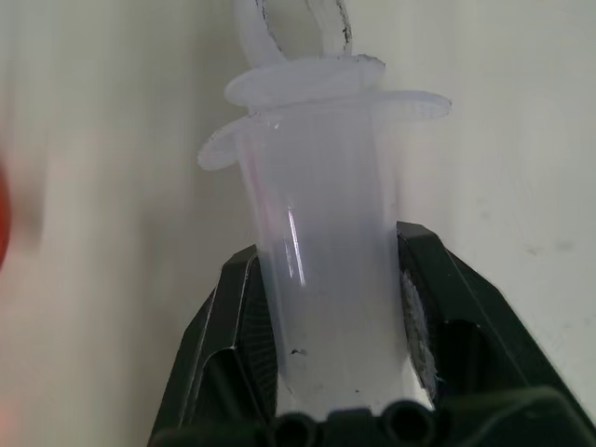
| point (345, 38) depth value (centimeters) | 9.3 |
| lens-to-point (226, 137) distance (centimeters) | 8.3 |
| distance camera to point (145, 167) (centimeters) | 12.0 |
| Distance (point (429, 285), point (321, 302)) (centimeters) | 2.3 |
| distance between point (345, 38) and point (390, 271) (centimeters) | 6.0 |
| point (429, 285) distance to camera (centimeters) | 6.6 |
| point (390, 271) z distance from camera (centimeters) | 7.8 |
